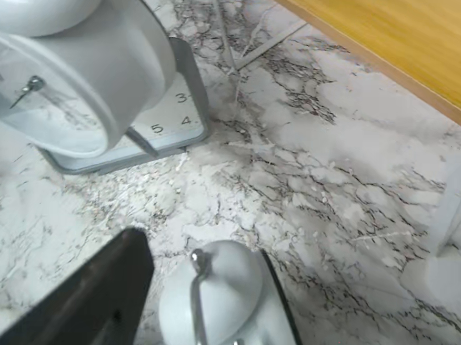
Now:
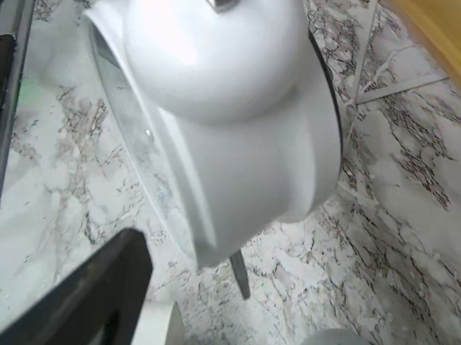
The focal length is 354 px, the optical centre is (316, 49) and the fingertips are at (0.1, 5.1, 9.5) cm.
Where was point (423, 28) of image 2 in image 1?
out of view
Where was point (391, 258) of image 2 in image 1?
[293, 184]
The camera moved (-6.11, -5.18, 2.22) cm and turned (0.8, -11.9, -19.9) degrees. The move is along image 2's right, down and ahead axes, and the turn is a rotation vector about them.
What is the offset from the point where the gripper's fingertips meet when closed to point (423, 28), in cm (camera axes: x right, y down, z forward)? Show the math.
Same point in image 1: out of view, so can't triangulate
Estimated depth ≈ 29.2 cm
Right of the camera = (x - centre x) × depth / focal length = (423 - 316) × 29.2 / 354 = 8.8 cm
Down from the camera = (y - centre y) × depth / focal length = (28 - 49) × 29.2 / 354 = -1.7 cm
Offset = (right, down, depth) - fingertips = (8.8, -1.7, 29.2) - (0.1, 5.1, 9.5) = (8.7, -6.8, 19.7) cm
Between the fingers? no
